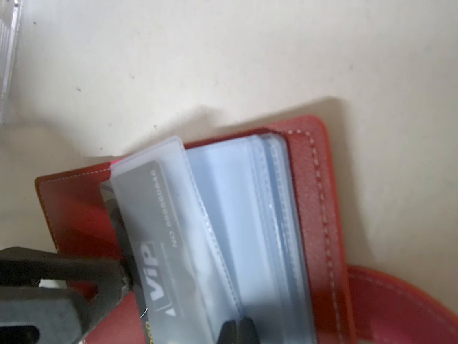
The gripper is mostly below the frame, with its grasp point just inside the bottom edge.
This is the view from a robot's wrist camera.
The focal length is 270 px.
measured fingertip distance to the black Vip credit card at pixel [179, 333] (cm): 3.0
